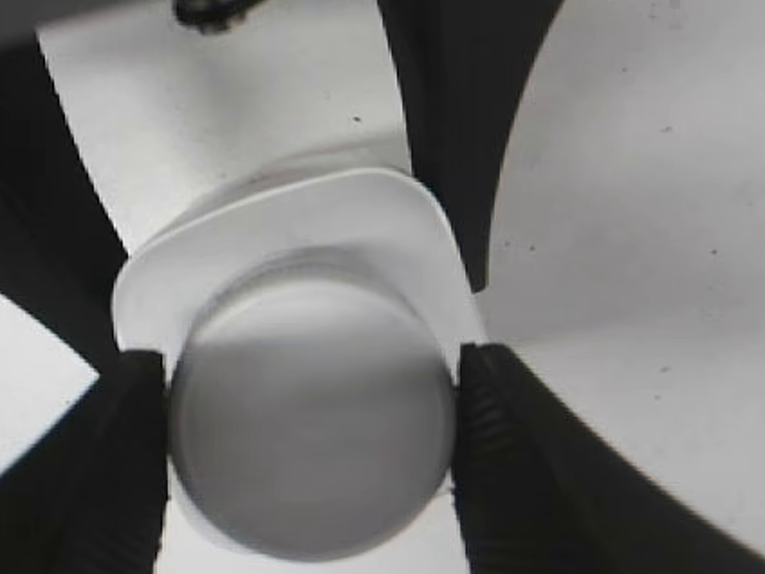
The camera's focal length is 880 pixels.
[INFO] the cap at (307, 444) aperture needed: 0.037 m
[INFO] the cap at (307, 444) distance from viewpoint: 0.118 m
